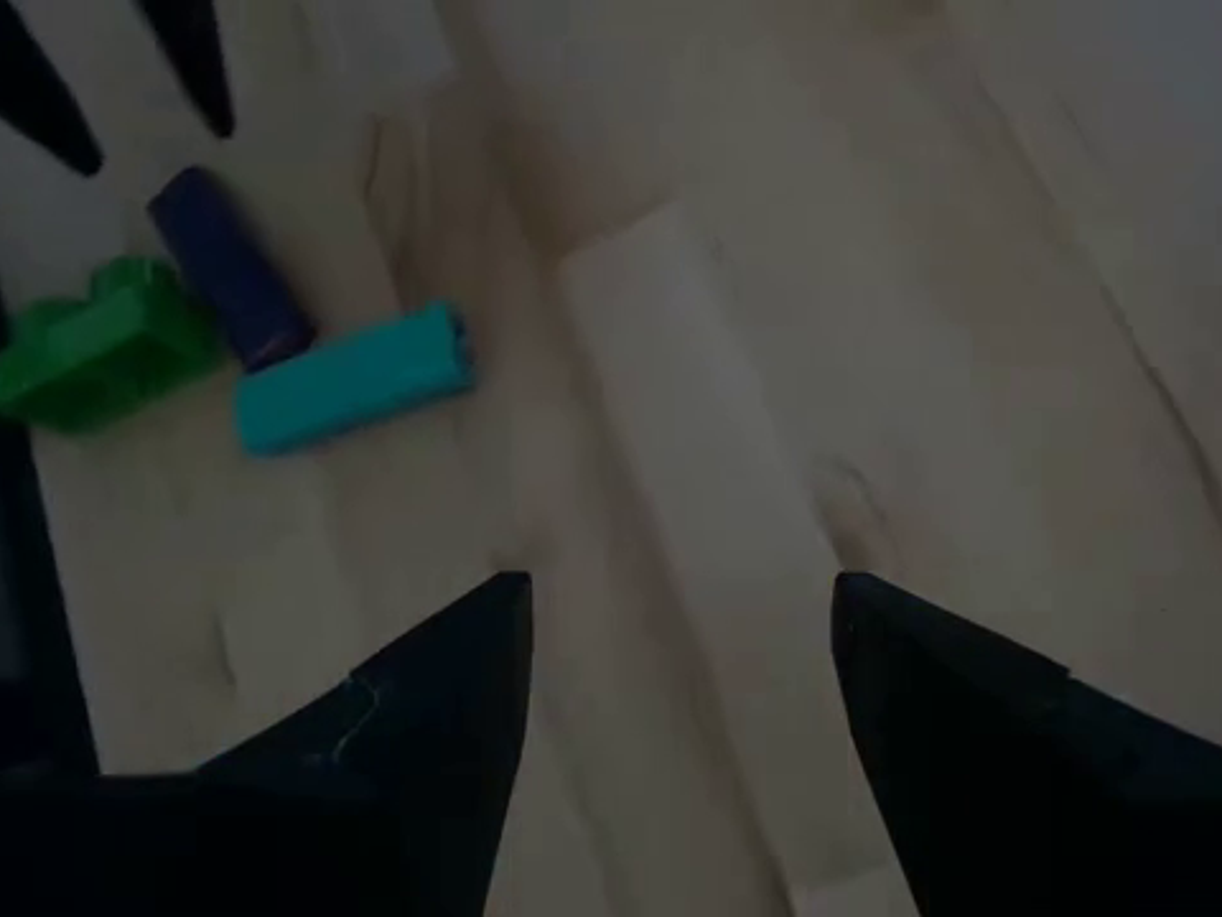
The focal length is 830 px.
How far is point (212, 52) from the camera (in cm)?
22.6
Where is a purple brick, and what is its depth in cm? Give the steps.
Pixel: (227, 263)
Edges: (195, 292), (263, 247)
Size in pixels = √((263 − 195)² + (292 − 247)²) = 82 px
Real size ≈ 2.7 cm
Depth = focal length × real size / size in pixels = 830 × 2.7 / 82 = 27.3 cm
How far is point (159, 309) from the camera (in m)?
0.259
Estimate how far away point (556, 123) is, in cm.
26.2
